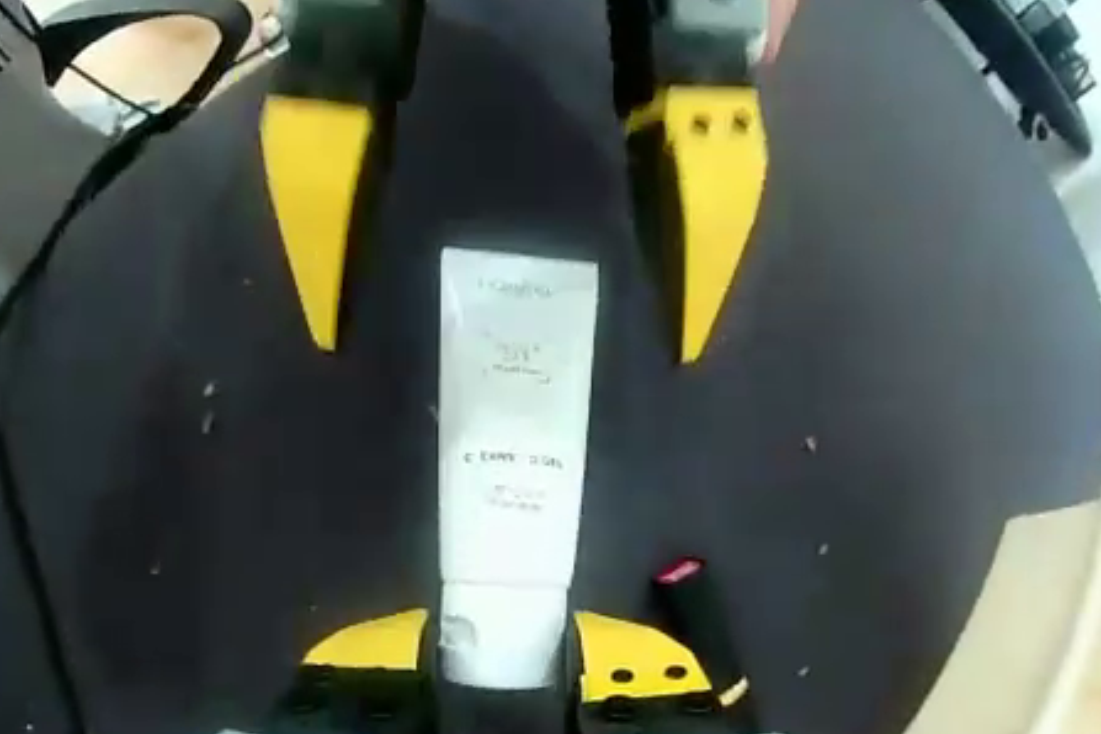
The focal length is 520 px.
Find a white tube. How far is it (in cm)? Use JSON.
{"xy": [518, 316], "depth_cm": 14.0}
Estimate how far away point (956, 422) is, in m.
0.177
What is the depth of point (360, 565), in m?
0.128
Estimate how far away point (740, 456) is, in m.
0.152
